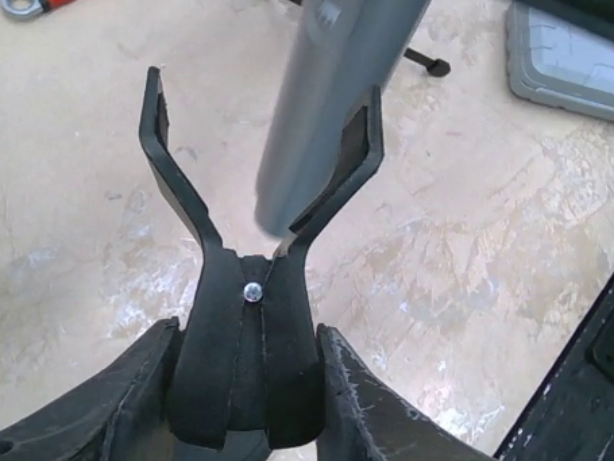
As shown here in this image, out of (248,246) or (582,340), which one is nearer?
(248,246)

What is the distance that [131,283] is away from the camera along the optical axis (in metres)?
0.42

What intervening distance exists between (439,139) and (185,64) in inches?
9.25

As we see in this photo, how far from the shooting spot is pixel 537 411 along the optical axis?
45.4 cm

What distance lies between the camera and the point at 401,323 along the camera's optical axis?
1.506 feet

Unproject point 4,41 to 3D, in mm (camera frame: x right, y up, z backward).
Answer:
(-248, 155, -465)

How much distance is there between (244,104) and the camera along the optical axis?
497mm

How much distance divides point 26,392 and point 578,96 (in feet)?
1.74

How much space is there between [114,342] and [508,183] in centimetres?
36.4

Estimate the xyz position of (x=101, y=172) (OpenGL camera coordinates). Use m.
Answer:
(-0.160, 0.045, -0.445)

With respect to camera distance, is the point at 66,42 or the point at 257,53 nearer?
the point at 66,42

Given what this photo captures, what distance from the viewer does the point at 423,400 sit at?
441 mm

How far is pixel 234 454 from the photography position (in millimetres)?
384

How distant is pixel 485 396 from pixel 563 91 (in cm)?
29.3

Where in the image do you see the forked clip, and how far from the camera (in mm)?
(242, 311), 127 mm

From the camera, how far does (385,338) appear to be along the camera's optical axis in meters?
0.45

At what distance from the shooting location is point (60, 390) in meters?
0.38

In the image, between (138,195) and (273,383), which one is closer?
(273,383)
